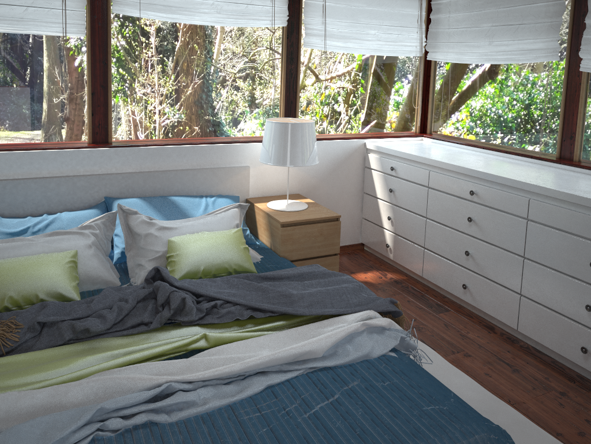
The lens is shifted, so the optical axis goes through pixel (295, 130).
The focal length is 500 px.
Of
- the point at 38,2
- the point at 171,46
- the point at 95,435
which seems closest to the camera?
the point at 95,435

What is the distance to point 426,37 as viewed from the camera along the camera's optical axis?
436cm

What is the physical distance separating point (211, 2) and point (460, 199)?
209cm

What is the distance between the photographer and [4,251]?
246 cm

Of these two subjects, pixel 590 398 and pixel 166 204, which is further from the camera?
pixel 166 204

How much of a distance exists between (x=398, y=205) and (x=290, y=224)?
0.96 meters

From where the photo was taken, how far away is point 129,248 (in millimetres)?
2772

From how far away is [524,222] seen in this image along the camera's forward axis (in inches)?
107

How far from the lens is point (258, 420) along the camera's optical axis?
1631 millimetres

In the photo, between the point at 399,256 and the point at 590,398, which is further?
the point at 399,256

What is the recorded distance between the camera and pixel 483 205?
2.99 meters

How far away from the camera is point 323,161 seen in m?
3.88

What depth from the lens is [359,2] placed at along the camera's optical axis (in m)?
3.99

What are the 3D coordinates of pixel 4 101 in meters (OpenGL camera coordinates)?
(-1.73, 0.17, -3.00)

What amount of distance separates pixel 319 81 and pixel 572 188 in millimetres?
1955

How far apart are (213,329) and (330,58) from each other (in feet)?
7.96

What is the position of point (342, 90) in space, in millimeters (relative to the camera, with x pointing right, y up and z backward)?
(378, 321, -4048)

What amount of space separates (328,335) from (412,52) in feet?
9.40

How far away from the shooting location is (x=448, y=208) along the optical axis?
3220 mm

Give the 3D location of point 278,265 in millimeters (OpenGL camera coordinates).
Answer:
(-99, -785, -2942)

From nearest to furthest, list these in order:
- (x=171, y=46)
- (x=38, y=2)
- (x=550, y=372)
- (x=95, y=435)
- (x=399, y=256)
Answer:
(x=95, y=435) < (x=550, y=372) < (x=38, y=2) < (x=171, y=46) < (x=399, y=256)

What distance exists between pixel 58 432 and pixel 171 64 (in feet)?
7.76

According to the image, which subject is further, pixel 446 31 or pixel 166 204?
pixel 446 31
